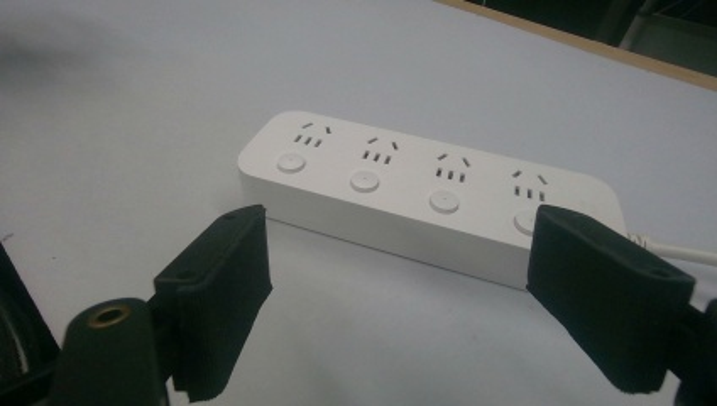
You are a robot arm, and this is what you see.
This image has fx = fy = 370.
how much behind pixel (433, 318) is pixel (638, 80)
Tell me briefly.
Seen from the camera, pixel (638, 80) lies further off than pixel (433, 318) by about 19.3 cm.
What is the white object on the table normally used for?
Supplying power to several devices
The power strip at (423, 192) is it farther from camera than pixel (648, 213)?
no
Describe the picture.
A white power strip with four outlets and round buttons lies on a pale table, with two dark gripper fingers in front of it.
